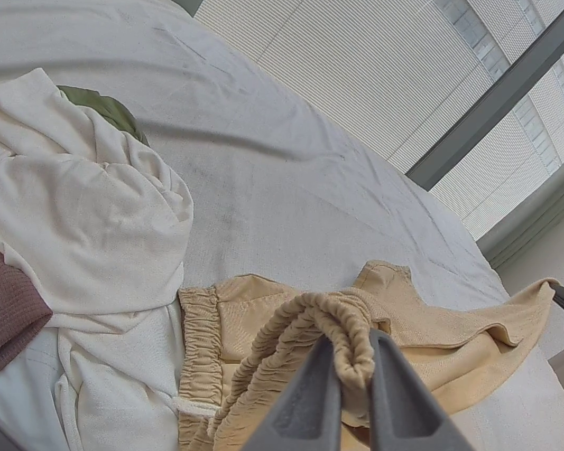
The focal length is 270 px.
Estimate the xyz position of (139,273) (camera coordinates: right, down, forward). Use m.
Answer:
(-0.101, 0.034, 0.189)

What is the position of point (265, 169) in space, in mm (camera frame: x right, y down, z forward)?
(-29, -94, 465)

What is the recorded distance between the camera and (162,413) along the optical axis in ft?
0.509

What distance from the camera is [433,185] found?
1.312 metres

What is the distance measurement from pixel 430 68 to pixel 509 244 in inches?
52.65

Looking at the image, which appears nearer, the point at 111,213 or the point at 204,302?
the point at 111,213

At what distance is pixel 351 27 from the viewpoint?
0.940 m

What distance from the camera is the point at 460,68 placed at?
1.016 meters

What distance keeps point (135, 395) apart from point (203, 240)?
0.177 m

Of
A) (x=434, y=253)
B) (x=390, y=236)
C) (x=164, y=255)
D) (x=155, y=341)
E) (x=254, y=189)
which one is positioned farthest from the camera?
(x=434, y=253)

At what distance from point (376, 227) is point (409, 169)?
1013 millimetres

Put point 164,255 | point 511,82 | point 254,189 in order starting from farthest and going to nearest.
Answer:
point 511,82 → point 254,189 → point 164,255

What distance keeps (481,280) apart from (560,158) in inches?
51.44

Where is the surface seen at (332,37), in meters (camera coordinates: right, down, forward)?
(0.178, -0.786, 0.972)

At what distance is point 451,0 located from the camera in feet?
2.658

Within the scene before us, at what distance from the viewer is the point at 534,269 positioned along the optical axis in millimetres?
1400

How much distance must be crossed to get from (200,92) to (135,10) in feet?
1.206

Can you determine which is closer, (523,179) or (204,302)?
(204,302)

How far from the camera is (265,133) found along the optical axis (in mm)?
561

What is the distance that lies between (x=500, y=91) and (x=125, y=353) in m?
1.644

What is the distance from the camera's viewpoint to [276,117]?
0.666 metres

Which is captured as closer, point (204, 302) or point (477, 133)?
point (204, 302)

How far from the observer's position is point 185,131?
394mm
